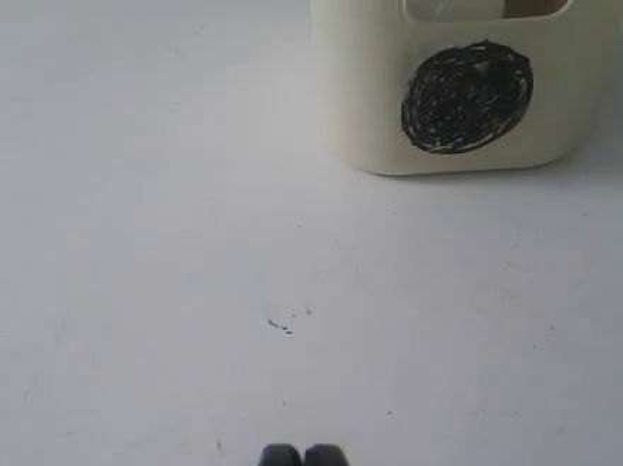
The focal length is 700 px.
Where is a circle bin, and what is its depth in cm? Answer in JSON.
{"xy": [465, 85], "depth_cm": 34.9}
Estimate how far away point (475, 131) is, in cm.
36.9
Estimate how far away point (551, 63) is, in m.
0.341
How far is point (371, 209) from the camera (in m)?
0.385
